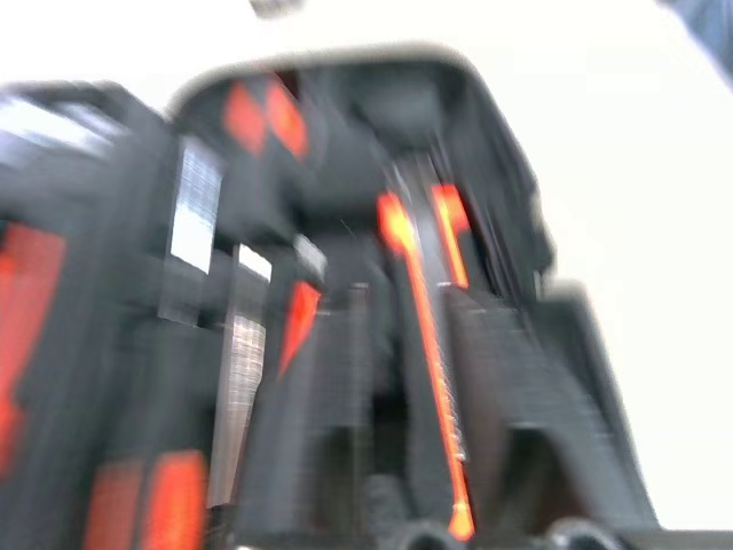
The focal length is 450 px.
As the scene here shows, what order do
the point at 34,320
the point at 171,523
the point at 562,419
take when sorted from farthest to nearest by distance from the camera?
the point at 34,320 > the point at 171,523 > the point at 562,419

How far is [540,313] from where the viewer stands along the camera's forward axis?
0.459 feet

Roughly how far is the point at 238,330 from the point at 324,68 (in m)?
0.13

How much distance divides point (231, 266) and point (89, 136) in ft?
0.31

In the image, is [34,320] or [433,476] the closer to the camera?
[433,476]

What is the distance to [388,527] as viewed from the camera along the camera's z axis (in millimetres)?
108

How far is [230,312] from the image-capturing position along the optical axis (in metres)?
0.15

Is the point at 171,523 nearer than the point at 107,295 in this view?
Yes

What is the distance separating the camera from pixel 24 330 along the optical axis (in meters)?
0.15

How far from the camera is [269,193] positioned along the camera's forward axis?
17.7 centimetres

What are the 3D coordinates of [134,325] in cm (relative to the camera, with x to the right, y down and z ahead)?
(-7.5, 1.6, 14.7)

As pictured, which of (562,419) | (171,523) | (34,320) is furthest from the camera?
(34,320)

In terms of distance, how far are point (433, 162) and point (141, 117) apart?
128 mm

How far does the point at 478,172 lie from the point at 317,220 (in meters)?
0.06

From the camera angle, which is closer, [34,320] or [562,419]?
[562,419]

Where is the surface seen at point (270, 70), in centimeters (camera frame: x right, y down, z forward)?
(-4.3, -9.6, 20.6)

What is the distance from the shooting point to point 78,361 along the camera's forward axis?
0.454 ft

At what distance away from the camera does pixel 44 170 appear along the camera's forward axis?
0.18 meters

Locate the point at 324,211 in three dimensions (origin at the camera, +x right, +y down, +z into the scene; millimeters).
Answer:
(-15, -25, 171)

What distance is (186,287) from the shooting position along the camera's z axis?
157 mm

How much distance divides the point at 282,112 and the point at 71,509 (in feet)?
0.54

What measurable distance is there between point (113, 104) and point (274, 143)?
76 millimetres

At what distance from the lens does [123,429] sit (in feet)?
0.42
